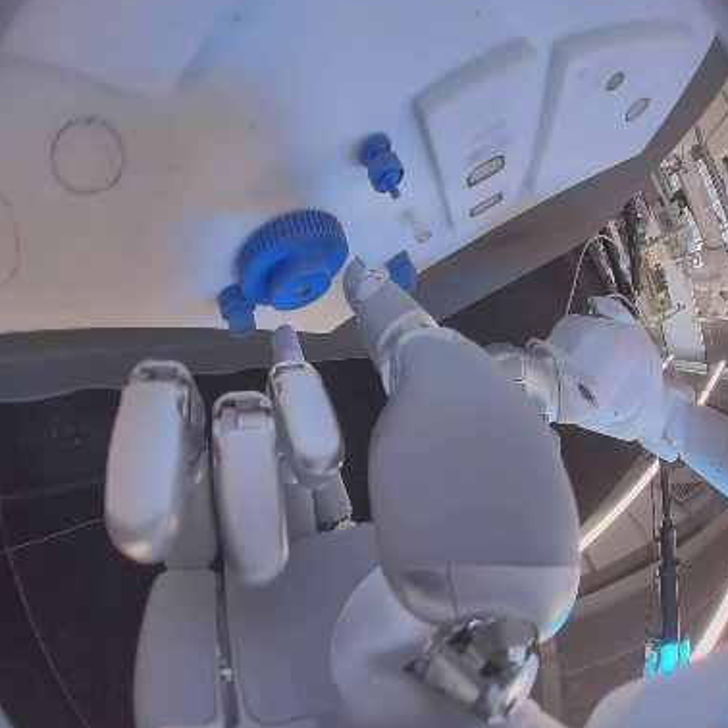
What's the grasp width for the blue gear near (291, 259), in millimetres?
57 mm
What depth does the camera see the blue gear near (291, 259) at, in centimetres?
11.5 cm
